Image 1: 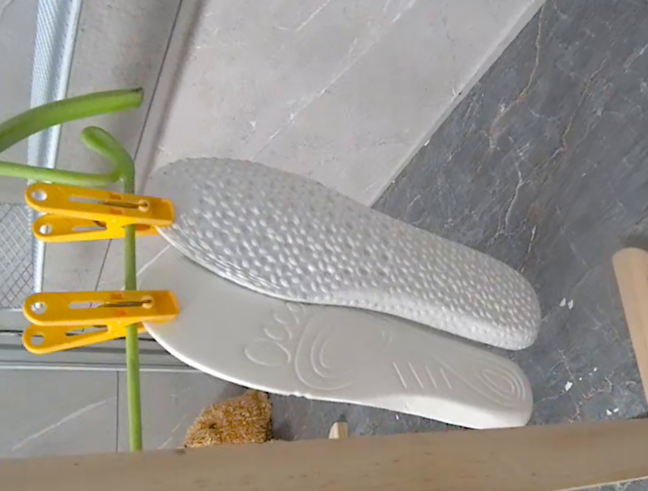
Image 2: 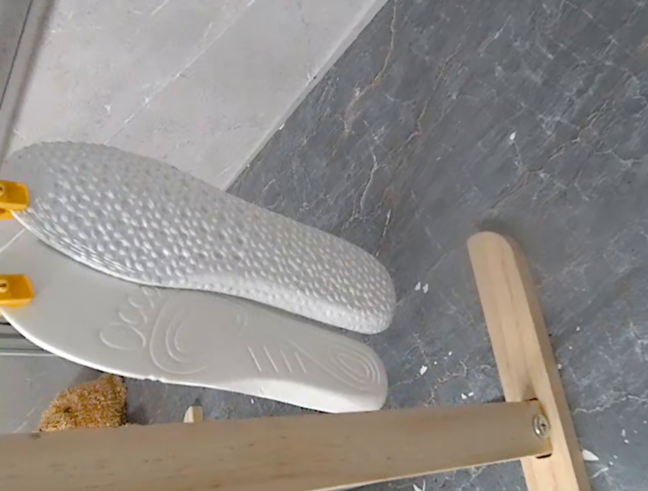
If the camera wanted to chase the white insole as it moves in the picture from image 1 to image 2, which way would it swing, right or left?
left
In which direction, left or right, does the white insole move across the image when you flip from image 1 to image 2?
left
